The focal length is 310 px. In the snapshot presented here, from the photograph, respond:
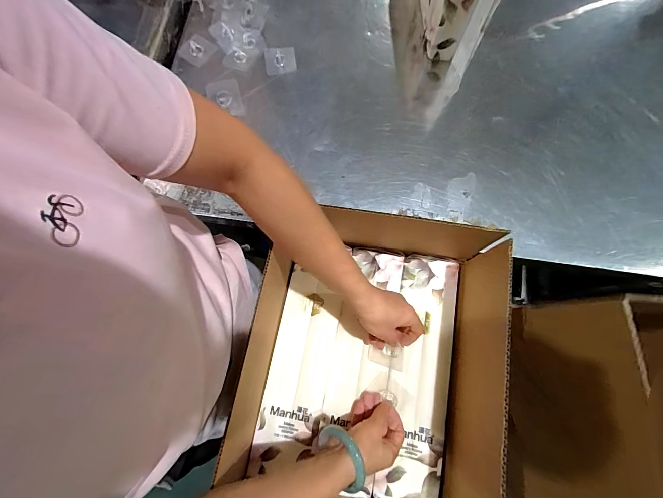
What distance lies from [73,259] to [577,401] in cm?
54.5

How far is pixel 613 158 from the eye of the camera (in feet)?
1.718

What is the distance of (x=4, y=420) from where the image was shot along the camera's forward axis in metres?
0.134

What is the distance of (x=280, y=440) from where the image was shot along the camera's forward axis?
422 millimetres

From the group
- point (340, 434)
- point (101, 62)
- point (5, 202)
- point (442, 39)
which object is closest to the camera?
point (5, 202)

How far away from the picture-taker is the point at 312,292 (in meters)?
0.481

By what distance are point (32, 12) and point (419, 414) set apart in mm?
523

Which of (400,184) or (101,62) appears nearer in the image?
(101,62)

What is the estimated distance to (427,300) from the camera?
1.569 ft

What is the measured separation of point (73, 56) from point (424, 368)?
1.603ft

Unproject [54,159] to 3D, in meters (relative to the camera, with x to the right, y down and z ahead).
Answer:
(-0.137, -0.045, 0.151)

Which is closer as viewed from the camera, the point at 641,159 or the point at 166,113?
the point at 166,113

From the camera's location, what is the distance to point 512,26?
58.1cm

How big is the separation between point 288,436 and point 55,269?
38.2 cm

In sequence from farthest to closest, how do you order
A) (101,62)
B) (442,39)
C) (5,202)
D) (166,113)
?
(442,39) → (166,113) → (101,62) → (5,202)

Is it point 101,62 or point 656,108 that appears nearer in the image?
point 101,62

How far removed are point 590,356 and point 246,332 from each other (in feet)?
1.320

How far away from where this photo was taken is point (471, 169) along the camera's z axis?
1.680ft

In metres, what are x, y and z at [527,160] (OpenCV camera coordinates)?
(0.331, -0.149, 0.516)

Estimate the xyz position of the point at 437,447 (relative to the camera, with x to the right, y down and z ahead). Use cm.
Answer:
(14.7, 27.5, 42.3)

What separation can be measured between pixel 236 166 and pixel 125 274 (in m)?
0.136

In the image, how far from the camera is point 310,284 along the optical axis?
48.4cm

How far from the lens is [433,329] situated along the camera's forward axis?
1.535ft
